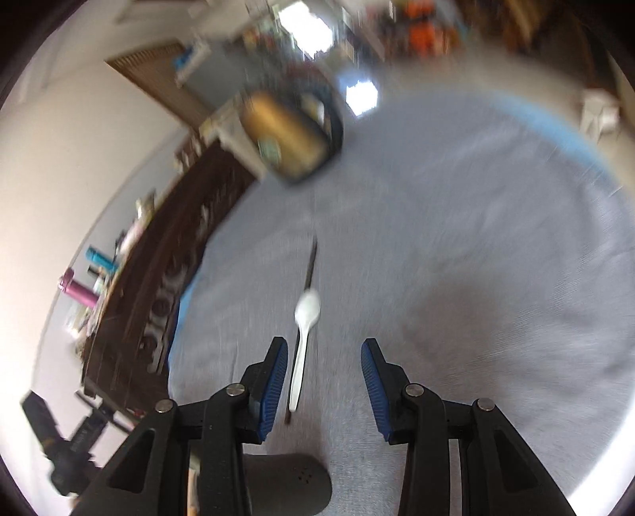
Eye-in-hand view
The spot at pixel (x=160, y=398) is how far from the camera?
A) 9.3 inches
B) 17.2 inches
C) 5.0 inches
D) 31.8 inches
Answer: B)
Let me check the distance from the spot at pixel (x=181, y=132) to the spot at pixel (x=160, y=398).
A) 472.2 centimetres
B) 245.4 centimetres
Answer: B)
